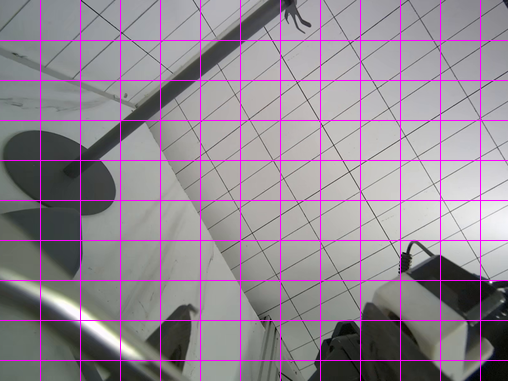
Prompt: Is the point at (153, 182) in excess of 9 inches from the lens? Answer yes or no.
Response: yes

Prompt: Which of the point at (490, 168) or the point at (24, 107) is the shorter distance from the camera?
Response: point at (24, 107)

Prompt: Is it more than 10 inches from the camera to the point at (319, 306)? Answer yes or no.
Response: yes

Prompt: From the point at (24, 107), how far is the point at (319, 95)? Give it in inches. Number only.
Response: 23.7

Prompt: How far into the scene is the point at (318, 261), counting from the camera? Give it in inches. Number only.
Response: 24.7

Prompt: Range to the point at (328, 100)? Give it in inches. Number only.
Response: 23.2

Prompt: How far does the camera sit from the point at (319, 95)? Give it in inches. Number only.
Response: 23.3

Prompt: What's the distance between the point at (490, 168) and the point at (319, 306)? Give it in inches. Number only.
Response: 22.7

